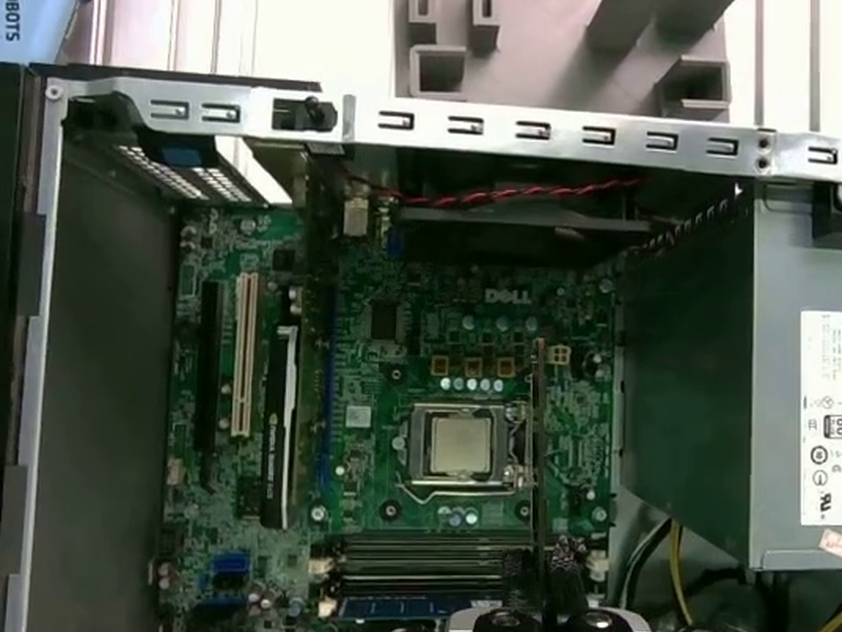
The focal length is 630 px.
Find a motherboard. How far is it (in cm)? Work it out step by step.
Pixel: (354, 448)
Opposite edges: (169, 425), (611, 451)
Size in the image = sqrt((611 - 169)**2 + (451 - 425)**2) = 443 px
Actual size ~ 24.4 cm
Depth = focal length * actual size / size in the image = 630 * 24.4 / 443 = 34.7 cm
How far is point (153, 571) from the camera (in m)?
0.313
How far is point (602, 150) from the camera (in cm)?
20.6
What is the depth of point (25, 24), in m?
0.308
